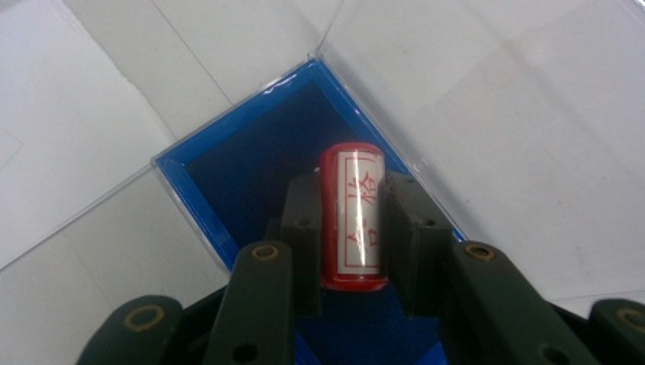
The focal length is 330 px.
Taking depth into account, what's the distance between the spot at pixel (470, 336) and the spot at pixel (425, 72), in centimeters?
13.7 cm.
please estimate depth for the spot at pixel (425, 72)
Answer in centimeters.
16.8 cm.
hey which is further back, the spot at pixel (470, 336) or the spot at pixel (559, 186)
The spot at pixel (559, 186).
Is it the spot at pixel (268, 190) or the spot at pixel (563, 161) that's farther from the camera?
The spot at pixel (563, 161).
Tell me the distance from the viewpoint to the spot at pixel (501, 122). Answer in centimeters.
16.5 cm.
